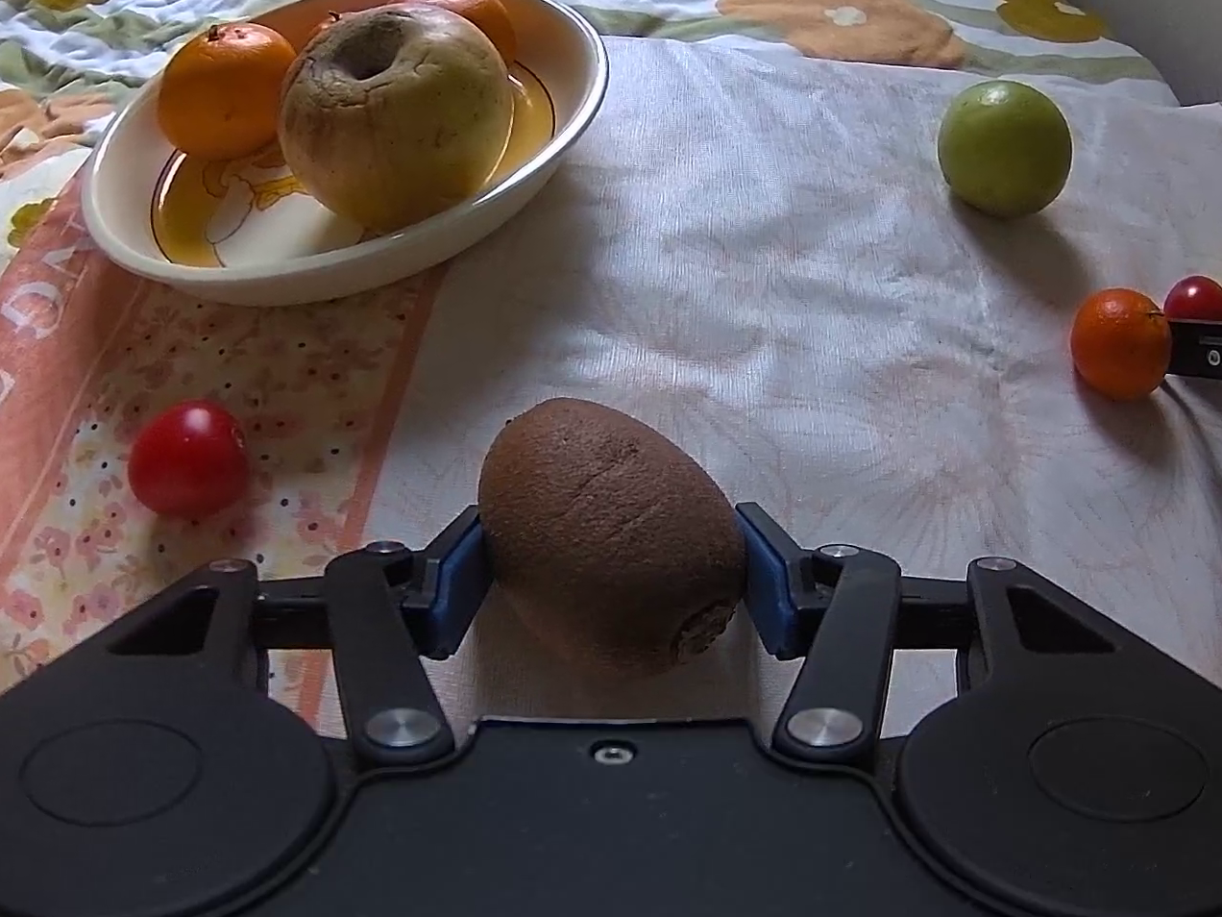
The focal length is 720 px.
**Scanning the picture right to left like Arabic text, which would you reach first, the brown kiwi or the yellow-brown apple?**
the brown kiwi

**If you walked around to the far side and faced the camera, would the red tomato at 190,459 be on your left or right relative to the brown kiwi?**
right

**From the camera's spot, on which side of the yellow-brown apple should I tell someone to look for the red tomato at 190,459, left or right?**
left

